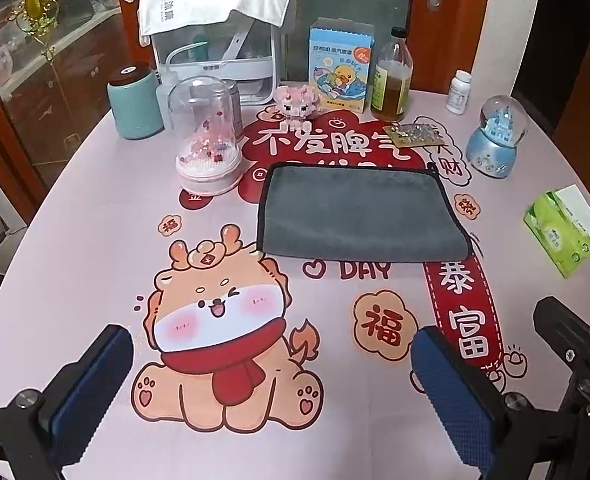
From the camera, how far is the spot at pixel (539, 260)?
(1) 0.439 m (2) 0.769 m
(1)
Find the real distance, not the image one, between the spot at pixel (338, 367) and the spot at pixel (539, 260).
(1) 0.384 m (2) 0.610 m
(1)
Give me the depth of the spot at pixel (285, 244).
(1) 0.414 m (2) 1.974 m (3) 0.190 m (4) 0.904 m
(1)
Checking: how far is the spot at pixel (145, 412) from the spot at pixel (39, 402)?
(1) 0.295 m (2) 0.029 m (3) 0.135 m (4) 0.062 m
(1)
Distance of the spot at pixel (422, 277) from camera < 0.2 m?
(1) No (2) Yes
(1)
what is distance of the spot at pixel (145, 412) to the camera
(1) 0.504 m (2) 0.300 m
(2)
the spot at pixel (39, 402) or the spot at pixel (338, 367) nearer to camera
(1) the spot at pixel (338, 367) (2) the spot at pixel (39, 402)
(2)
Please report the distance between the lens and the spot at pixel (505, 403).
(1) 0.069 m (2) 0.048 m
(1)
